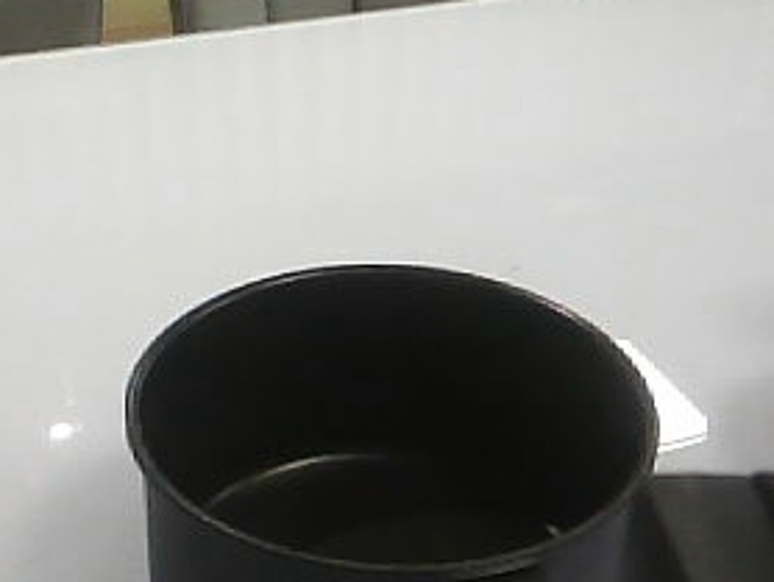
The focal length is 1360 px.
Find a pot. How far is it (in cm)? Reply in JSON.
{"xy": [391, 458], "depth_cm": 53.7}
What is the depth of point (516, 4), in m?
1.050
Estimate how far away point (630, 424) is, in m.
0.436
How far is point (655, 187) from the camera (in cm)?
77.3
